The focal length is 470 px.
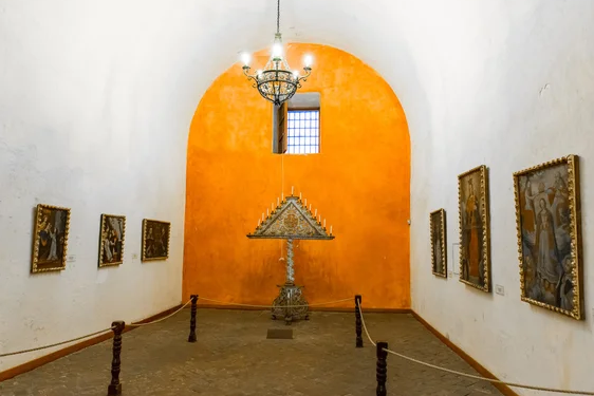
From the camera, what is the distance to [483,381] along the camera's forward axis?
6297 millimetres

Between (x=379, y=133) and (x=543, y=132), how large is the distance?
26.8ft

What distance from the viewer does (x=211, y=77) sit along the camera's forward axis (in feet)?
43.4

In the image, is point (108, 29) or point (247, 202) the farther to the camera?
point (247, 202)

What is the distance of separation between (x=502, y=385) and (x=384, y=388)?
6.24 feet

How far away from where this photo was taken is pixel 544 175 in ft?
15.6

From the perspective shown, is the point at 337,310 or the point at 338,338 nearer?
the point at 338,338

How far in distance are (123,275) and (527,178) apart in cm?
772

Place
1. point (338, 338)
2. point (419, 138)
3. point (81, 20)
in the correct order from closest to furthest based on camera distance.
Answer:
point (81, 20), point (338, 338), point (419, 138)

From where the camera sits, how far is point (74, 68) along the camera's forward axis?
7.54 metres

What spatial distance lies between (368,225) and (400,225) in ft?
2.80

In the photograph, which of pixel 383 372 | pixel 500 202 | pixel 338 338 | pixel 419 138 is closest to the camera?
pixel 383 372

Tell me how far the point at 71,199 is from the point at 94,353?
257cm

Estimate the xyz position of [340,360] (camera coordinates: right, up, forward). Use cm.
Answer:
(69, -258, 745)

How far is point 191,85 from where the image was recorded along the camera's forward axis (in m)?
12.4

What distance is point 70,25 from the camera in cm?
719

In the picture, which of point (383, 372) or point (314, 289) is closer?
point (383, 372)

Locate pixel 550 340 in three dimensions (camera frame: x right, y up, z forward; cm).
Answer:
(253, -143, 471)

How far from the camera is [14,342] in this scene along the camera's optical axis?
20.9 ft

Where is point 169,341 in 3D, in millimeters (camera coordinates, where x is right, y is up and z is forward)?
(-2357, -2659, 8690)

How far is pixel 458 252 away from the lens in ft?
26.3

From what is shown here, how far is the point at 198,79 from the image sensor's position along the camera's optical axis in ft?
41.1

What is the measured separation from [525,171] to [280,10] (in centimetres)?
762
